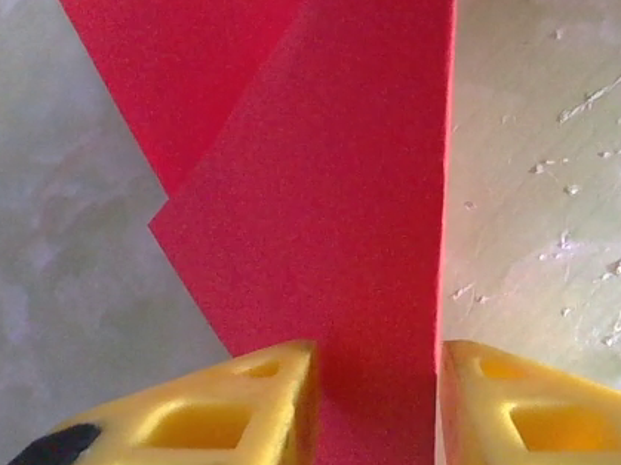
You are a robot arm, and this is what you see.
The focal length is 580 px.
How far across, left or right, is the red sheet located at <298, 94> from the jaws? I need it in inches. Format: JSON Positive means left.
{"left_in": 0.6}

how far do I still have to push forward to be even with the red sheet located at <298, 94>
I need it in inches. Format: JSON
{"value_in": 1.3}

